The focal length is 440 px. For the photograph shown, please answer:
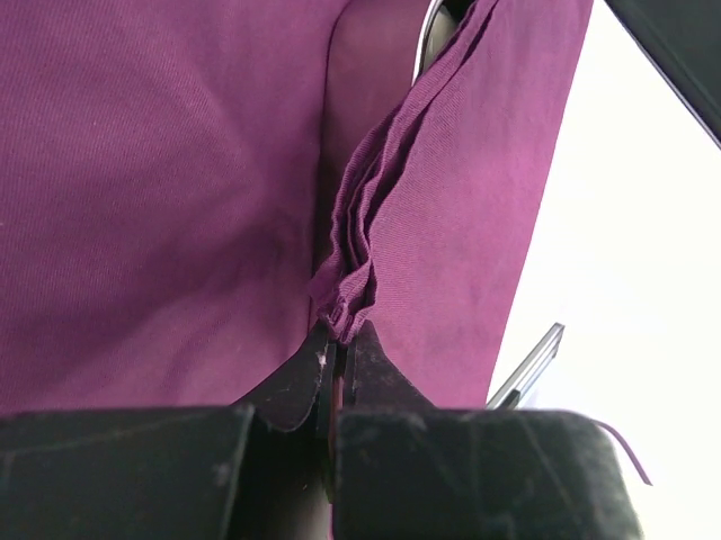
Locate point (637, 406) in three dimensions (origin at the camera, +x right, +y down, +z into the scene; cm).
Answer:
(46.2, 22.0, 73.7)

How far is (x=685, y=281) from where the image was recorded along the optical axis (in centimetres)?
63.1

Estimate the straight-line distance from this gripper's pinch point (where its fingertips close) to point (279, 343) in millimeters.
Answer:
52

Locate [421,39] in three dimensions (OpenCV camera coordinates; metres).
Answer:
(0.019, -0.077, 0.142)

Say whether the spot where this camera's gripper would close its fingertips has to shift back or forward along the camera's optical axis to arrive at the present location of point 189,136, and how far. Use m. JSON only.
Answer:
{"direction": "back", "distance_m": 0.021}

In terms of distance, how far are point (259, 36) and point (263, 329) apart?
0.348 ft

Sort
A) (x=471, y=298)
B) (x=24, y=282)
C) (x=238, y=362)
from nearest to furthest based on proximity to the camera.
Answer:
(x=24, y=282) < (x=238, y=362) < (x=471, y=298)

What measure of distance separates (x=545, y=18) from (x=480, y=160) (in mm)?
73

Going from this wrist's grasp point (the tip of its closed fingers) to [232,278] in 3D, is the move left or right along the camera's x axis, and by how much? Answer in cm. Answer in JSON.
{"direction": "left", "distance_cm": 4.1}

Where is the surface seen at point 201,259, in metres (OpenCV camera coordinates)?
(-0.054, -0.006, 0.146)

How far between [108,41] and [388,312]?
12.3 cm

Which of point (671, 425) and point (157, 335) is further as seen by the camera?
point (671, 425)

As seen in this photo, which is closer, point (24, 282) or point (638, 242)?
point (24, 282)

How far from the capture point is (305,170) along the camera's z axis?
0.169 metres

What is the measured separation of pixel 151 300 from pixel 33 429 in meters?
0.112

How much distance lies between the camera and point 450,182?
0.184m

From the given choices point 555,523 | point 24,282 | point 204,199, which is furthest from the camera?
point 204,199

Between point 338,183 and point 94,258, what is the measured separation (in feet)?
0.281

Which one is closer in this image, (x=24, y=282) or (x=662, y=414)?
(x=24, y=282)

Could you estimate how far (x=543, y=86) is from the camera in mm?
224

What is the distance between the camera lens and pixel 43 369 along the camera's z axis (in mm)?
118

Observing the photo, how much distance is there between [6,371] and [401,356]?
14.0cm

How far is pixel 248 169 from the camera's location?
14.8 cm

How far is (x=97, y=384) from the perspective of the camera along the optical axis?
0.433 ft

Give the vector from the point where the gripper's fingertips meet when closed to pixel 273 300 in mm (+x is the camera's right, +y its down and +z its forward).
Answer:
(-31, -6, 30)

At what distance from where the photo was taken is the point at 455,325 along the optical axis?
0.236 metres

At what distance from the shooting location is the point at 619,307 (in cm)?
70.4
